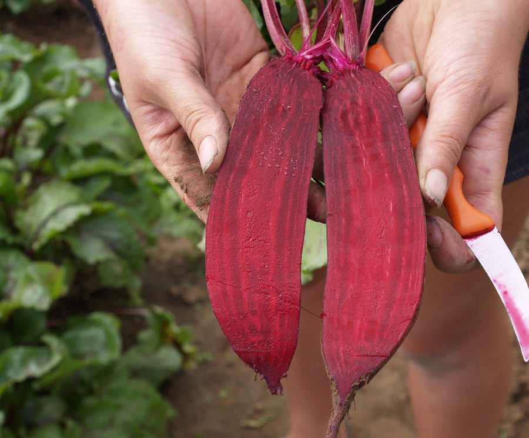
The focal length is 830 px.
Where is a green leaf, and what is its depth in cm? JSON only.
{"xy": [121, 408], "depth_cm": 72.4}
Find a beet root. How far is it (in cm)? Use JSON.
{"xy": [368, 233], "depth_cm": 43.7}
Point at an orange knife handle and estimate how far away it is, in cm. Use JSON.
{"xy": [454, 194], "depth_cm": 45.0}
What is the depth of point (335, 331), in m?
0.43
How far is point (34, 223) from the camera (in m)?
0.79
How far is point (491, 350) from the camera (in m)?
0.63
